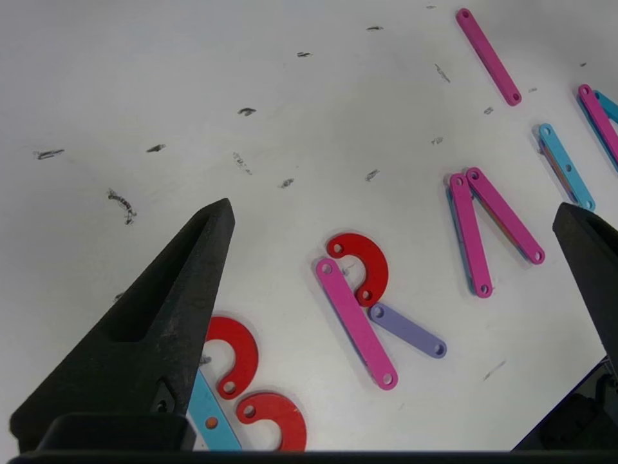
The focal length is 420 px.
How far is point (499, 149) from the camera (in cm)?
47.4
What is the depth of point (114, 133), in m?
0.35
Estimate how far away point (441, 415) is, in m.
0.39
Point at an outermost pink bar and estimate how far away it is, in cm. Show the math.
Position in the image: (498, 208)
Endpoints: (468, 169), (541, 262)
Size in pixels = √((541 − 468)² + (262 − 169)²) = 118 px
Actual size ≈ 13.2 cm
Distance = focal length × actual size ÷ size in pixels = 420 × 13.2 ÷ 118 = 47.0 cm
